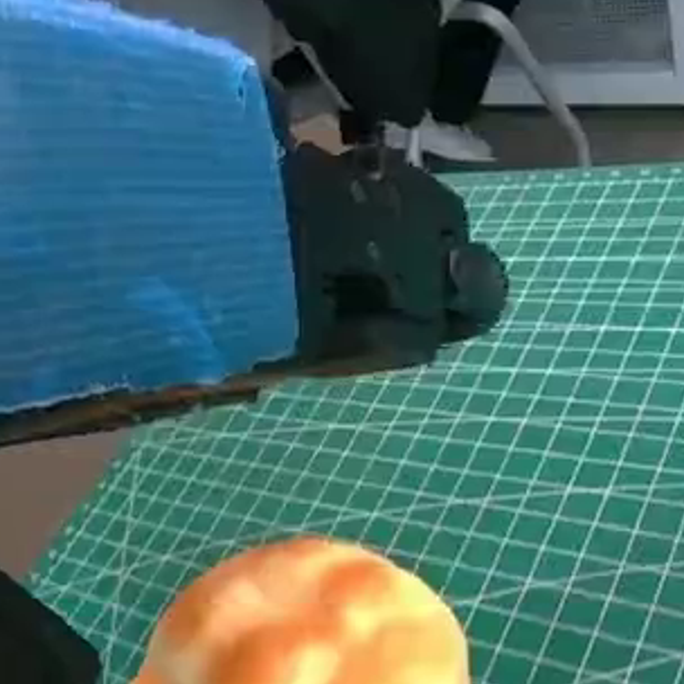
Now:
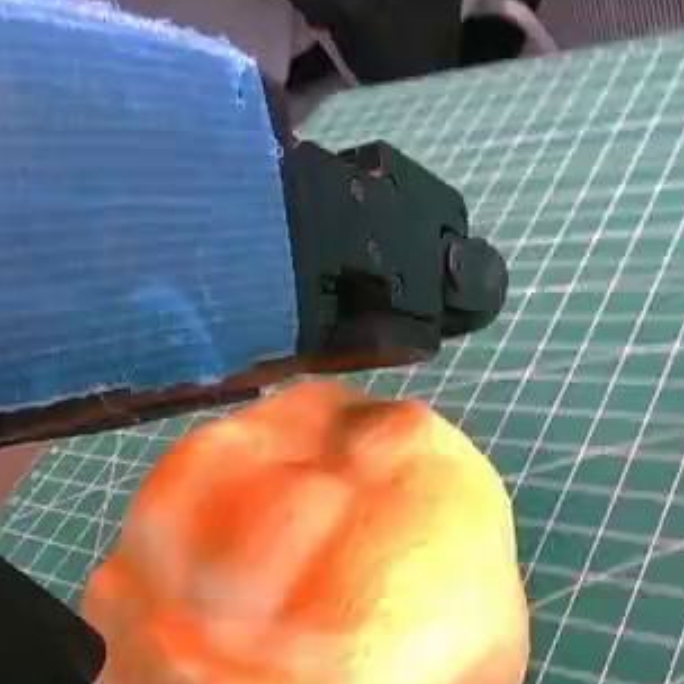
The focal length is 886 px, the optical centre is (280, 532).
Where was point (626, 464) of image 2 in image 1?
[562, 600]
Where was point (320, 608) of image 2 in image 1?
out of view
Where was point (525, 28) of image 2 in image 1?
[503, 35]
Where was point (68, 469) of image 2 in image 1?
[83, 550]
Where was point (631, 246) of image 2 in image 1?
[577, 386]
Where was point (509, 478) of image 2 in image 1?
[466, 602]
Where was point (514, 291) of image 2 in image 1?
[477, 418]
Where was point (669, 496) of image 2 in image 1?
[594, 631]
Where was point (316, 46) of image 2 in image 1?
[296, 53]
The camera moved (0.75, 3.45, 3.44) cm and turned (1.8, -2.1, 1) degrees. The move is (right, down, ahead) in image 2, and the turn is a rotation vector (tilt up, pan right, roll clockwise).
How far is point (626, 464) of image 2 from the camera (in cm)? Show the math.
Same point in image 1: (562, 600)
Lens distortion: small
Without the rotation = (562, 600) rotated by (-1.8, 2.1, -1) degrees = (600, 624)
Shift in y = 624 - 464 = 160 px
Pixels from centre = 624 - 532 = 92 px
Depth = (focal length · move down - pixels from centre · move ahead) / shift = (886 · 3.45 - 92 · 3.44) / 160 = (3056.7 - 316.48) / 160 = 2740.22 / 160 = 17.1 cm
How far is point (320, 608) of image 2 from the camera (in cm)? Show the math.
Same point in image 1: out of view, so can't triangulate
Depth by eye ≈ 12.6 cm
